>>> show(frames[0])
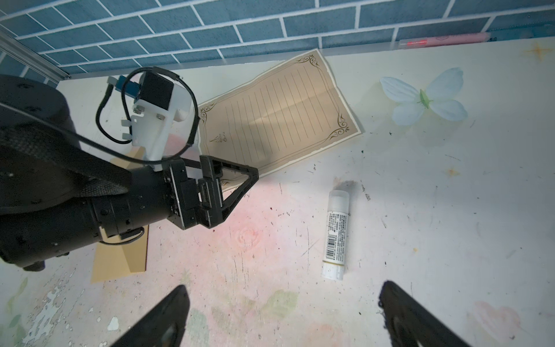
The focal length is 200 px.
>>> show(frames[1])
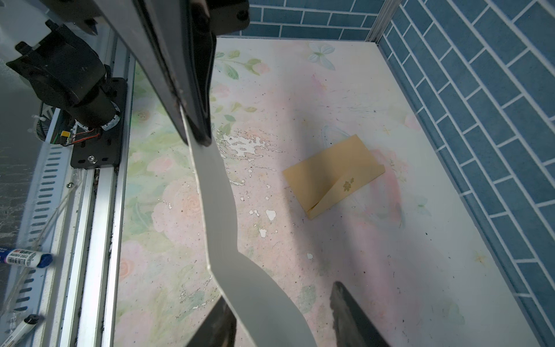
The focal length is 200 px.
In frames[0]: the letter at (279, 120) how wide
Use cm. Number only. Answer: 25.2
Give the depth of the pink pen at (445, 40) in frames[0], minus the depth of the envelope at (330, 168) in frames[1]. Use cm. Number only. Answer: -13.8
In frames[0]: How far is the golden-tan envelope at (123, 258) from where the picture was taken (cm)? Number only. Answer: 32.4
